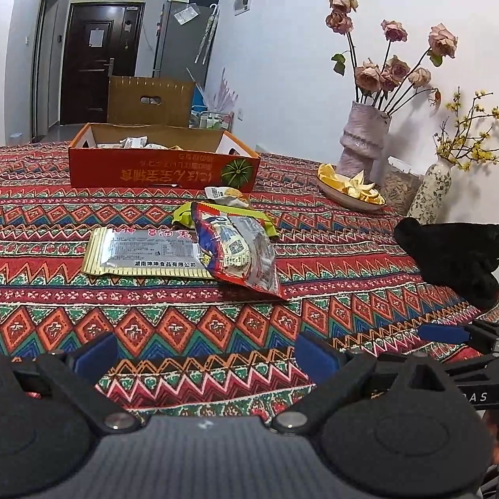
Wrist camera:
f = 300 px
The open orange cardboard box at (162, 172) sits 47 centimeters from the camera.
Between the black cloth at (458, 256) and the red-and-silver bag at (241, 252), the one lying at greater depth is the black cloth.
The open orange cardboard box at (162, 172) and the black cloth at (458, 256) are 53 centimeters apart.
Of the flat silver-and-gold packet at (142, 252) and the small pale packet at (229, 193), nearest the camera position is the flat silver-and-gold packet.
